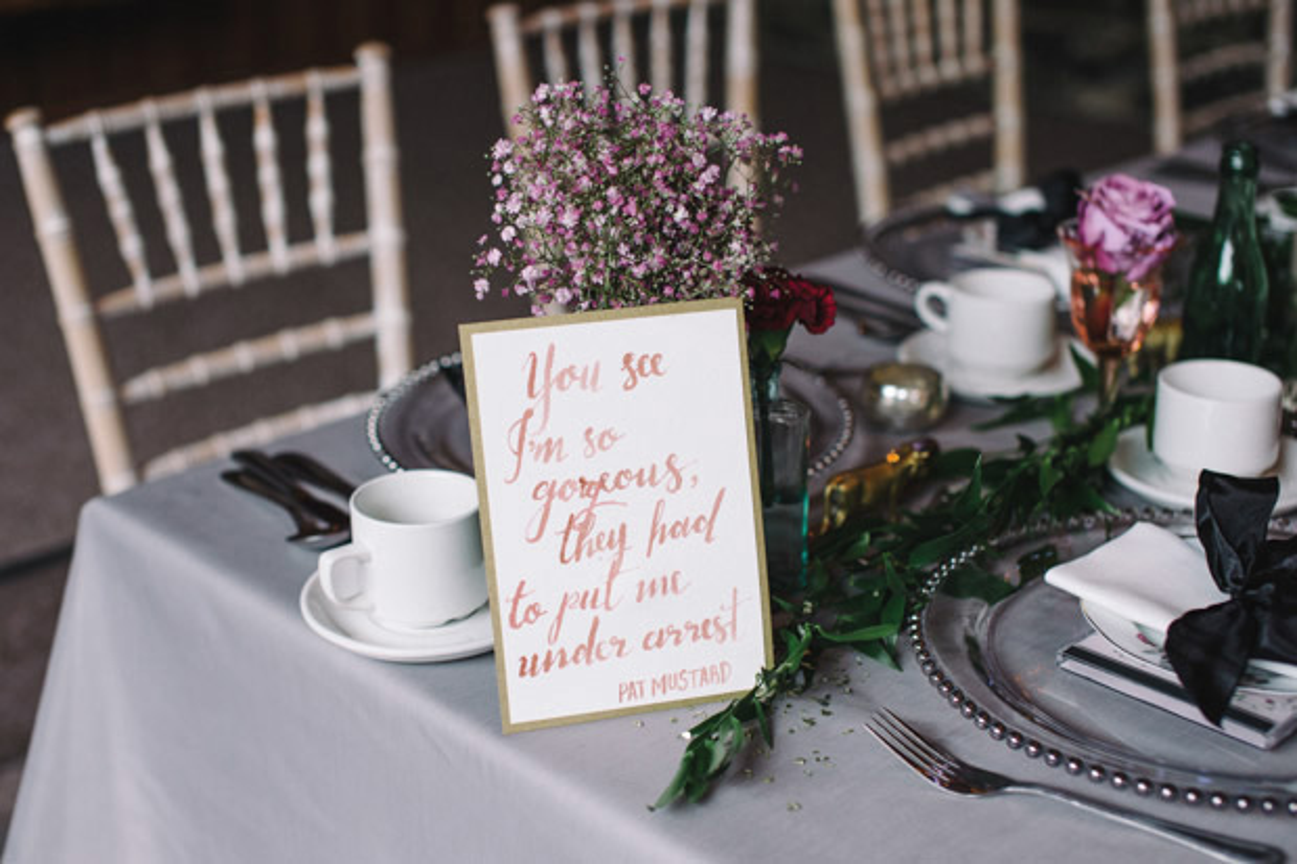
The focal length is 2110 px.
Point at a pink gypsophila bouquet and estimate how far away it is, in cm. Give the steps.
Pixel: (628, 199)
Edges: (494, 216), (800, 162)
Size in the image = sqrt((800 - 494)**2 + (216 - 162)**2) = 311 px
Real size ~ 18.1 cm
Distance = focal length * real size / size in the image = 2110 * 18.1 / 311 = 122.8 cm
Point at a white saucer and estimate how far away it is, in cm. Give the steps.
Pixel: (986, 379)
Edges: (896, 356), (1080, 381)
Size in the image = sqrt((1080 - 896)**2 + (381 - 356)**2) = 186 px
Real size ~ 14.5 cm
Distance = focal length * real size / size in the image = 2110 * 14.5 / 186 = 164.5 cm
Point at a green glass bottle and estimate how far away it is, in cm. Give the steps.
Pixel: (1229, 270)
Edges: (1220, 356), (1241, 141)
Size in the image = sqrt((1241 - 1220)**2 + (356 - 141)**2) = 216 px
Real size ~ 16.5 cm
Distance = focal length * real size / size in the image = 2110 * 16.5 / 216 = 161.2 cm
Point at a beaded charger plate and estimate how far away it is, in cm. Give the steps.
Pixel: (450, 444)
Edges: (367, 423), (852, 415)
Size in the image = sqrt((852 - 367)**2 + (423 - 415)**2) = 485 px
Real size ~ 36.3 cm
Distance = focal length * real size / size in the image = 2110 * 36.3 / 485 = 157.9 cm
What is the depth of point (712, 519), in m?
1.23
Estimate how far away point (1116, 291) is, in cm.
151.9
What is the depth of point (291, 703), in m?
1.34
